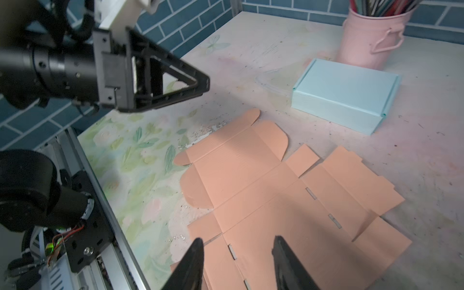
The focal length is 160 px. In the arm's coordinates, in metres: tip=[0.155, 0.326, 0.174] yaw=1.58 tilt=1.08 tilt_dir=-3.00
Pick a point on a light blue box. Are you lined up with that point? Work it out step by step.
Light blue box: pixel (347, 94)
Spot straight below the gripper: (262, 260)
Offset right in the image ≈ 0.175 m
Offset up in the image ≈ 0.229 m
Image right, in the arm's axes = (cos(yaw), sin(yaw)) = (cos(1.58), sin(1.58)) = (-0.009, 1.000)
Image up, in the arm's axes = (-sin(yaw), cos(yaw)) = (-1.000, -0.009)
Move = offset right × image right + offset up × image up = 0.175 × (-0.009, 1.000) + 0.229 × (-1.000, -0.009) = (-0.231, 0.173) m
Target = tip + move = (0.155, 0.326) + (-0.231, 0.173) = (-0.076, 0.499) m
Distance to move = √((-0.231)² + 0.173²) = 0.289 m
Lined up (within 0.02 m)? 0.289 ≥ 0.02, so no
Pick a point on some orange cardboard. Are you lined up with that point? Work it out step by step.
Orange cardboard: pixel (239, 179)
Spot straight below the gripper: (262, 260)
Offset right in the image ≈ -0.030 m
Offset up in the image ≈ 0.115 m
Image right, in the arm's axes = (cos(yaw), sin(yaw)) = (cos(1.58), sin(1.58)) = (-0.009, 1.000)
Image up, in the arm's axes = (-sin(yaw), cos(yaw)) = (-1.000, -0.009)
Move = offset right × image right + offset up × image up = -0.030 × (-0.009, 1.000) + 0.115 × (-1.000, -0.009) = (-0.115, -0.031) m
Target = tip + move = (0.155, 0.326) + (-0.115, -0.031) = (0.040, 0.295) m
Distance to move = √((-0.115)² + (-0.031)²) = 0.119 m
Lined up (within 0.02 m)? 0.119 ≥ 0.02, so no
